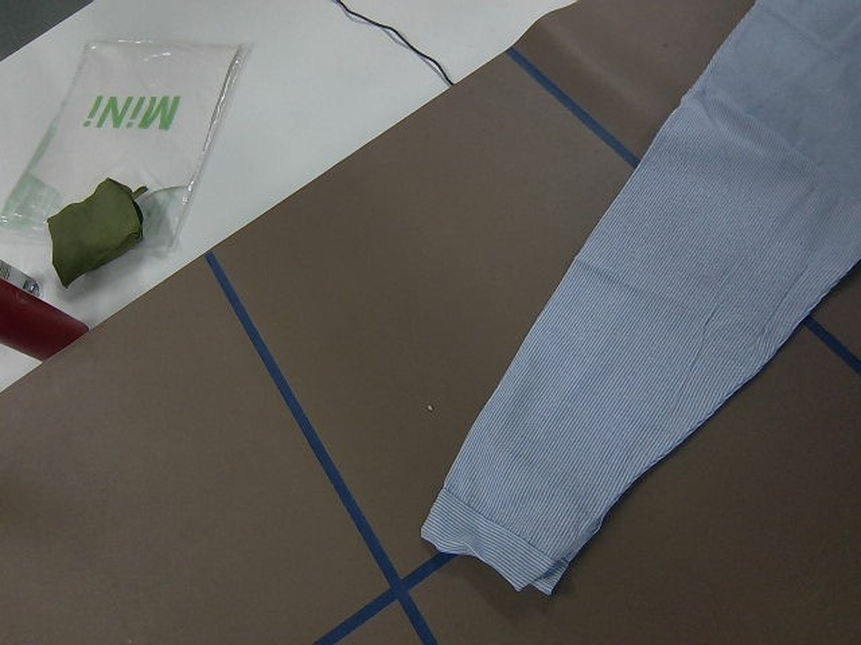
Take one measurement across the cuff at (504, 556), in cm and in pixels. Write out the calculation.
Real size ≈ 11.1 cm
Edge pixels: (429, 512), (553, 586)
Size in pixels = √((553 - 429)² + (586 - 512)²) = 144 px
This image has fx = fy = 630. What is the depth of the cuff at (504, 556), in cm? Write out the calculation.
Distance = focal length · real size / size in pixels = 630 · 11.1 / 144 = 48.6 cm
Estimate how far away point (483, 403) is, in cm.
54.8
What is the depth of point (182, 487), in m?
0.574
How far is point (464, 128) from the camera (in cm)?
66.6
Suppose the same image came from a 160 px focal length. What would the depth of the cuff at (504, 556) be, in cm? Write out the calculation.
Distance = focal length · real size / size in pixels = 160 · 11.1 / 144 = 12.3 cm
